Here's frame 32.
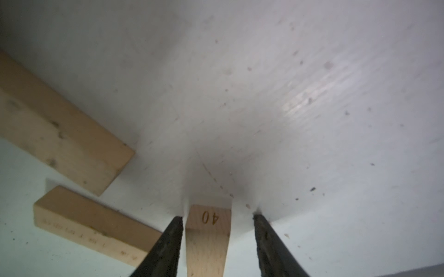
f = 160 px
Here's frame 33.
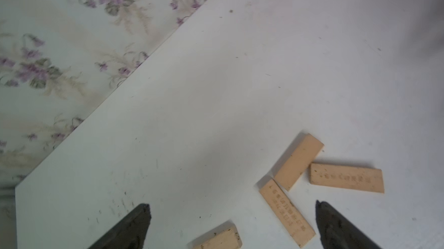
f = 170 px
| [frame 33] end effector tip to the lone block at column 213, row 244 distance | 17.4 cm |
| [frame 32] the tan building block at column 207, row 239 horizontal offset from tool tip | 0.7 cm to the left |
